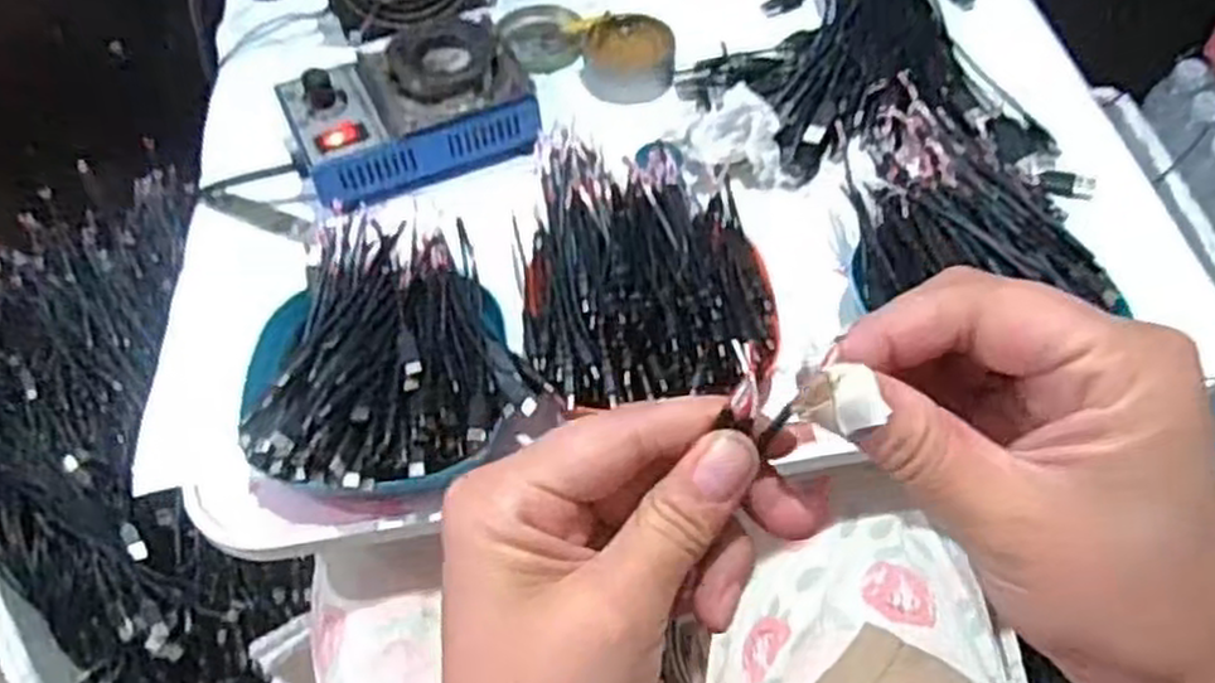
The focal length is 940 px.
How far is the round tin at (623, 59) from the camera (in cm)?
65.8
